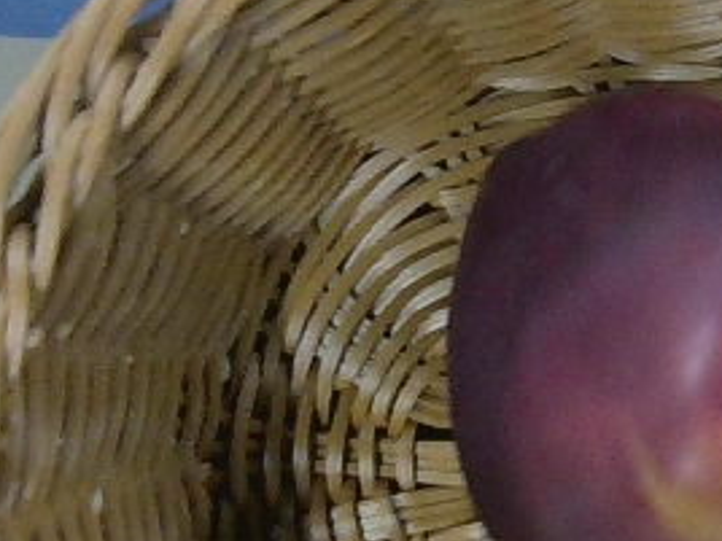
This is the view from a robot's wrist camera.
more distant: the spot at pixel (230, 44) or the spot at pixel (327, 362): spot at pixel (327, 362)
